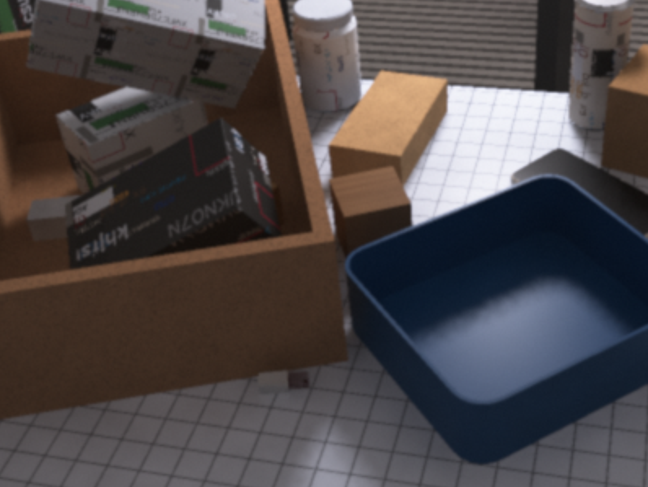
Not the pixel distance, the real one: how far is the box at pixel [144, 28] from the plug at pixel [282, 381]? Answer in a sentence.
The straight-line distance between the box at pixel [144, 28] and the plug at pixel [282, 381] is 0.322 meters.
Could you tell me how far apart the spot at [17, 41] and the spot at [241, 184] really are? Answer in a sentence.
As the crow flies, the spot at [17, 41] to the spot at [241, 184] is 0.365 meters.
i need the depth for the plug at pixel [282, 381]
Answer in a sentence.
The camera sees the plug at pixel [282, 381] at a depth of 0.771 meters.
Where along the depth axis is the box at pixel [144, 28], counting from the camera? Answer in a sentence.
From where the picture was taken, the box at pixel [144, 28] is about 0.871 meters away.
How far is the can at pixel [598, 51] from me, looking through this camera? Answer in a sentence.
From the lens, the can at pixel [598, 51] is about 0.956 meters away.
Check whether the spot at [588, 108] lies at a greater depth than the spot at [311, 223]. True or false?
true
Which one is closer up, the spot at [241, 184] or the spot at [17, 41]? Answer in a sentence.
Out of the spot at [241, 184] and the spot at [17, 41], closest to the camera is the spot at [241, 184].
